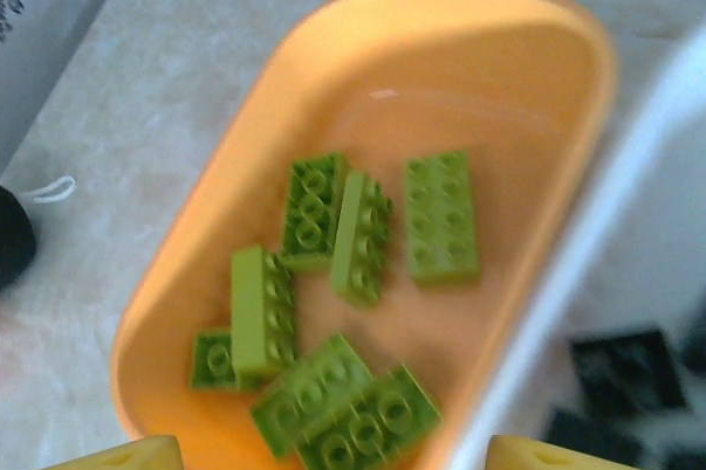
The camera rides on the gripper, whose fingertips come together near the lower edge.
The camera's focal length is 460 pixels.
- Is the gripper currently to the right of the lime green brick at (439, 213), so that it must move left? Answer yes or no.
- No.
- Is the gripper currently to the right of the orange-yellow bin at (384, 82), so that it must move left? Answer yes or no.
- No.
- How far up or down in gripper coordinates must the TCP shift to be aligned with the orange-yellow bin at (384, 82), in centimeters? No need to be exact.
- Up: 6cm.
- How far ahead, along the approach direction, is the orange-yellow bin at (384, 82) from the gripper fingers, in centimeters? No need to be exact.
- 22cm.
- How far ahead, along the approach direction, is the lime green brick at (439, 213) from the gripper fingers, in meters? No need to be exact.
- 0.15m.
